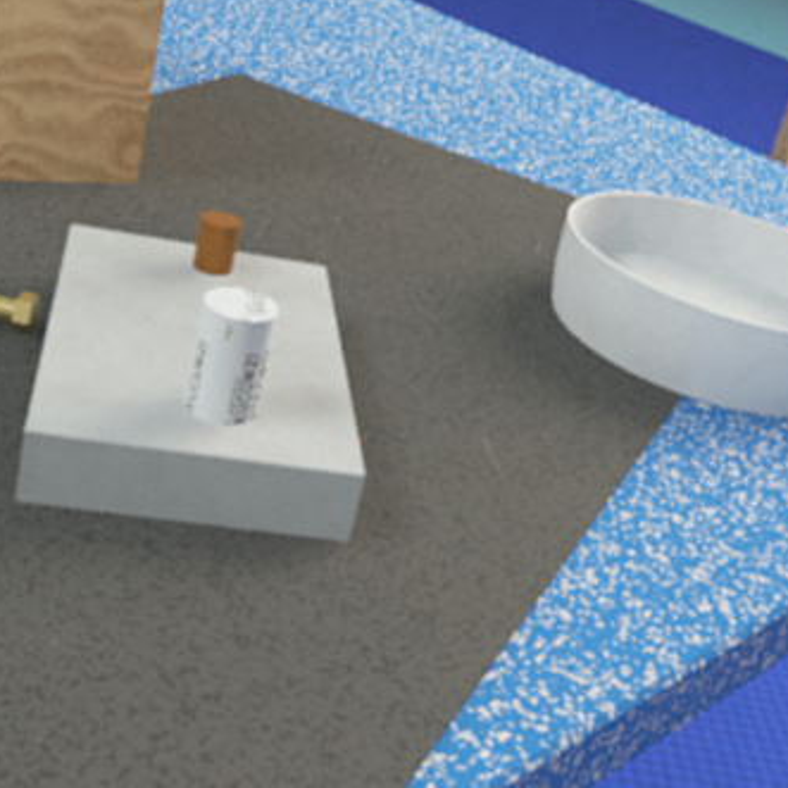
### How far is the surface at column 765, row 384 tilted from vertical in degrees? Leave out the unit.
7

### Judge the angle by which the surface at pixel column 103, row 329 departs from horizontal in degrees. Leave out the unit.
0

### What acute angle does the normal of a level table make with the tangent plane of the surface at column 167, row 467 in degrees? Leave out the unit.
0

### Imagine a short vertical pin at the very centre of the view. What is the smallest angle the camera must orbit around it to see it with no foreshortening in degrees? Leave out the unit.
26

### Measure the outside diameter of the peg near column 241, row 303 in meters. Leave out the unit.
0.02

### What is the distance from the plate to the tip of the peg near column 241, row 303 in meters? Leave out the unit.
0.03

